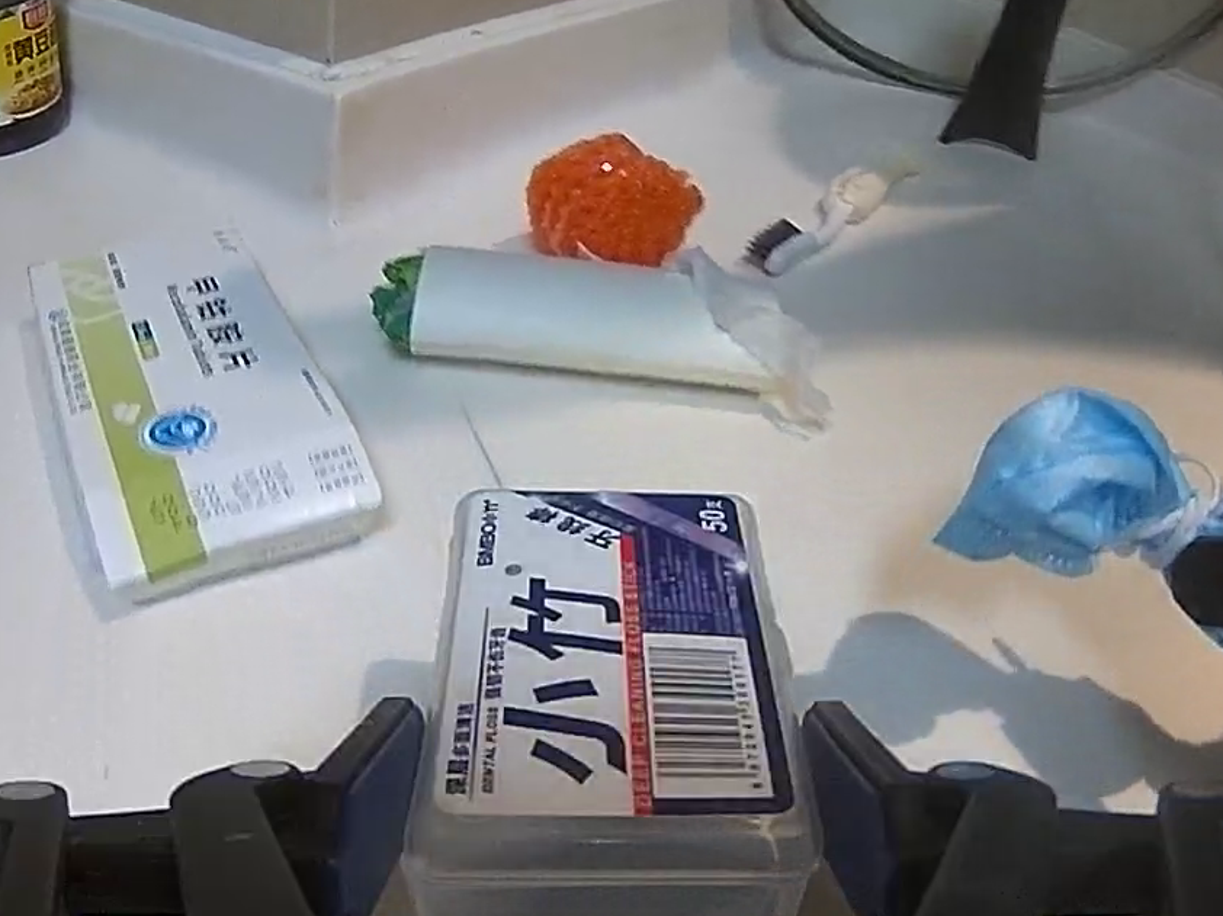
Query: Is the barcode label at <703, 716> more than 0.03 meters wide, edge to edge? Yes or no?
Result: no
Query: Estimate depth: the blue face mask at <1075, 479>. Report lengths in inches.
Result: around 7.4 inches
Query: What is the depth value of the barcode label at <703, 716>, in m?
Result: around 0.145 meters
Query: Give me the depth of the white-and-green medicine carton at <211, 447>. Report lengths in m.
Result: around 0.250 meters
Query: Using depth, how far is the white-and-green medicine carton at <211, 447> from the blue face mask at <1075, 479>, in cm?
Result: around 19.3 centimeters
